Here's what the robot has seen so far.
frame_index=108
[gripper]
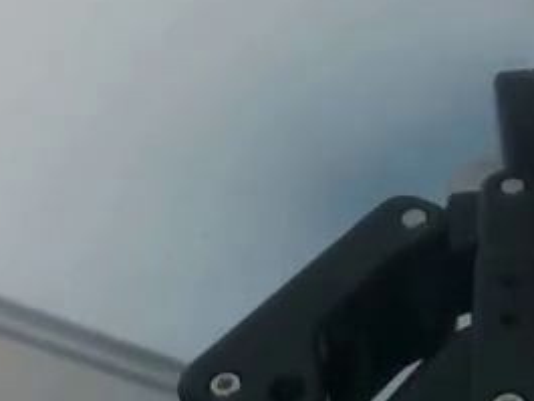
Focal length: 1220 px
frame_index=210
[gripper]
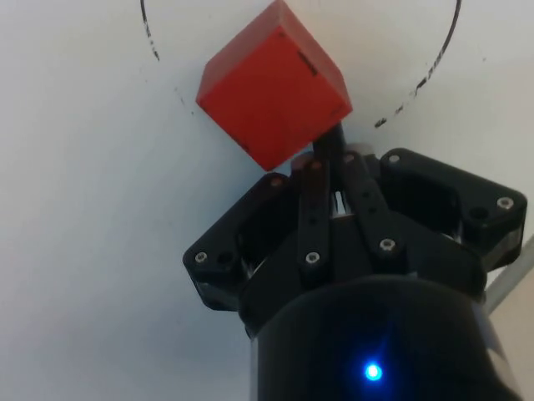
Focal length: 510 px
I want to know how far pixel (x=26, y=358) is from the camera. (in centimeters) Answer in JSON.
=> {"answer_cm": 38.7}
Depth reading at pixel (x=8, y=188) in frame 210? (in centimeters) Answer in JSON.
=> {"answer_cm": 28.5}
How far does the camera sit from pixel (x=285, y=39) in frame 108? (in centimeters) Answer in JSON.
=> {"answer_cm": 30.6}
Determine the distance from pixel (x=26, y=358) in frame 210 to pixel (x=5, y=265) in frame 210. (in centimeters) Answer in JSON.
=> {"answer_cm": 10.1}
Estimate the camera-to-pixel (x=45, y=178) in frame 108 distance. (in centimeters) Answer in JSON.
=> {"answer_cm": 35.2}
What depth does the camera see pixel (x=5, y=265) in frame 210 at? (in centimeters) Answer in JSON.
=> {"answer_cm": 32.5}
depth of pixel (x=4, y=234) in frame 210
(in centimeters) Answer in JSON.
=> {"answer_cm": 30.8}
